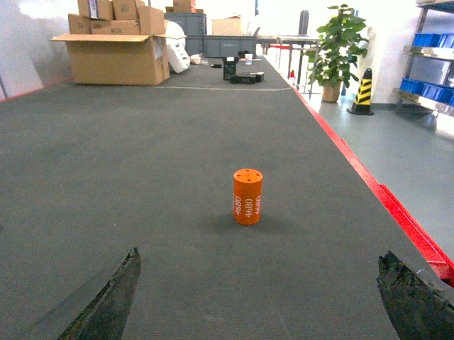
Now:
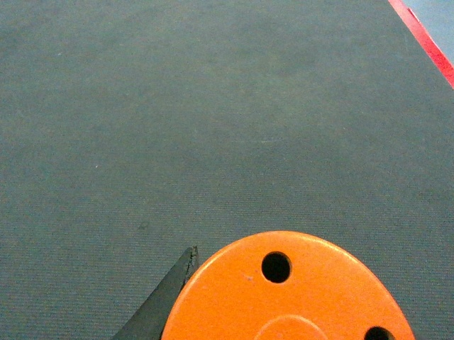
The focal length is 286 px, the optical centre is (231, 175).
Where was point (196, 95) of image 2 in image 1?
[189, 185]
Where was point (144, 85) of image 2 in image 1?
[153, 179]
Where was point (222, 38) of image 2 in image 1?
[211, 153]
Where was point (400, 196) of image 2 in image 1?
[325, 244]
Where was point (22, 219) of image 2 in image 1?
[58, 254]
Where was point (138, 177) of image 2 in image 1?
[144, 231]
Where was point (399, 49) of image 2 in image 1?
[333, 162]
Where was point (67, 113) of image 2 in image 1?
[96, 194]
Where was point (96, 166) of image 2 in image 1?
[115, 224]
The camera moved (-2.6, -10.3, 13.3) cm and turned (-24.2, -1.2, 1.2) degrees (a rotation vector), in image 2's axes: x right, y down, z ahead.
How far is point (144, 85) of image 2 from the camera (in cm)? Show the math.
Match in image 1: (153, 179)
Lens distortion: small
With the camera's turn undone = (153, 179) rotated by (24.2, 1.2, -1.2) degrees = (152, 53)
Parallax in y = 53 − 85 = -32 px
Pixels from centre = 53 − 175 = -122 px
Depth = (focal length × move down − pixels from centre × move ahead) ÷ parallax = (286 × (-10.3) − (-122) × 13.3) ÷ (-32) = (-2945.8 − (-1622.6)) ÷ (-32) = -1323.2 ÷ (-32) = 41.4 cm
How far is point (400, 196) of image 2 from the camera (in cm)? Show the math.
Match in image 1: (325, 244)
Lens distortion: small
With the camera's turn undone = (325, 244) rotated by (24.2, 1.2, -1.2) degrees = (331, 119)
Parallax in y = 119 − 196 = -77 px
Pixels from centre = 119 − 175 = -56 px
Depth = (focal length × move down − pixels from centre × move ahead) ÷ parallax = (286 × (-10.3) − (-56) × 13.3) ÷ (-77) = (-2945.8 − (-744.8)) ÷ (-77) = -2201 ÷ (-77) = 28.6 cm
